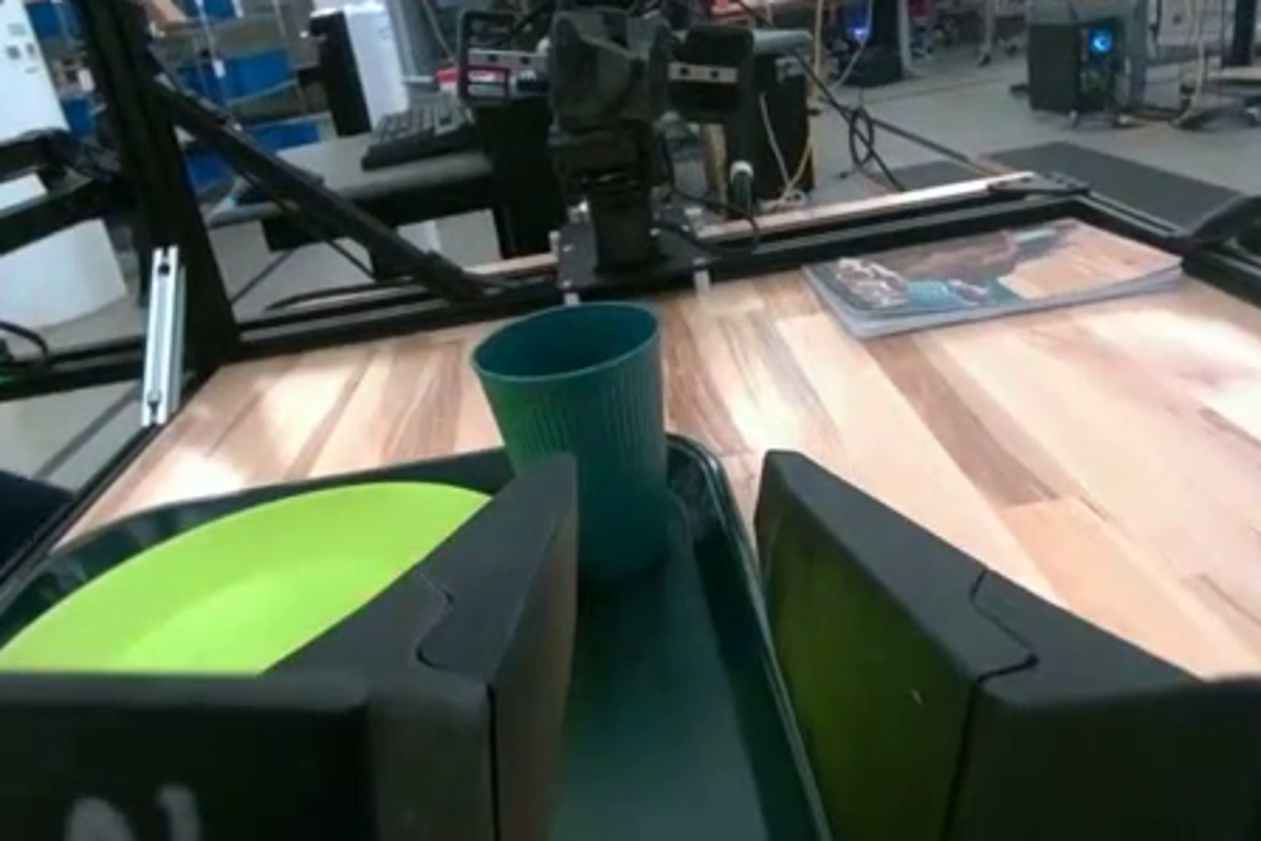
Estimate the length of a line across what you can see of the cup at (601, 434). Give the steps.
Actual span ≈ 12.8 cm
Endpoints: (551, 310), (654, 564)
Span in pixels = √((654 - 551)² + (564 - 310)²) = 274 px
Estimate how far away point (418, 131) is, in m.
1.351
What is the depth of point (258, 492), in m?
0.517
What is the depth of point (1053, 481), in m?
0.420
